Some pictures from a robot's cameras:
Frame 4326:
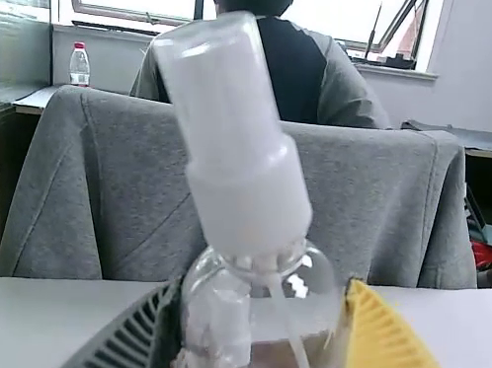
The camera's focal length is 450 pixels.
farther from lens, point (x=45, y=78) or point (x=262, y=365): Point (x=45, y=78)
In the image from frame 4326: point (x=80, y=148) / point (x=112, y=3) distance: 227.1 centimeters
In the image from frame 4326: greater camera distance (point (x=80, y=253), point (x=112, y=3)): Point (x=112, y=3)
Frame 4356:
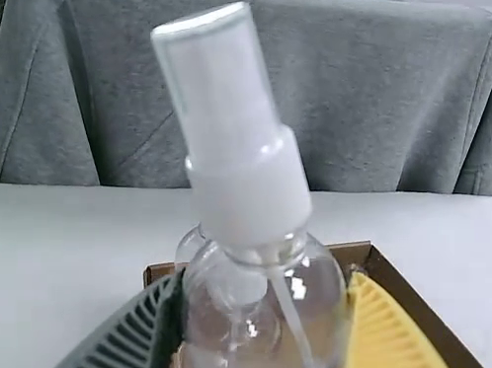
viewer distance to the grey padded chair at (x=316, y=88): 43.1 centimeters
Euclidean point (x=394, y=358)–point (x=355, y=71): 37.1 centimeters
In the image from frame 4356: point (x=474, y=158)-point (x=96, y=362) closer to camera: Point (x=96, y=362)
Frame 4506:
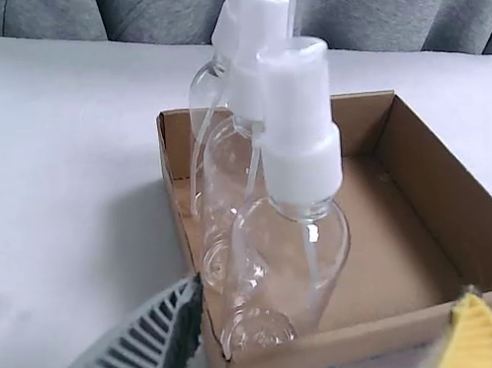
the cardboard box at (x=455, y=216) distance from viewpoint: 28.6 centimeters
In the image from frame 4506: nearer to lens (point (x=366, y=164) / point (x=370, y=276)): Point (x=370, y=276)
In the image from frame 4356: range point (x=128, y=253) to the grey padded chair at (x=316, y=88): 23.1 centimeters
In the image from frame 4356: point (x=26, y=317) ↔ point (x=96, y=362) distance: 23.7 centimeters
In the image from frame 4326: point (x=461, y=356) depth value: 42.1 centimeters
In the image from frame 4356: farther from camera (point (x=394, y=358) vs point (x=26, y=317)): Point (x=26, y=317)
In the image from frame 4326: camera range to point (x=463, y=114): 271.1 centimeters
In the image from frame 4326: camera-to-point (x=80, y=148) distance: 45.4 centimeters
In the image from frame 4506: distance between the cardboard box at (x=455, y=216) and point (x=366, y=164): 8.7 centimeters
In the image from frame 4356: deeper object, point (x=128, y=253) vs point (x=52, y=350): Point (x=128, y=253)
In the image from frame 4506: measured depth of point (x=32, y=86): 37.3 centimeters
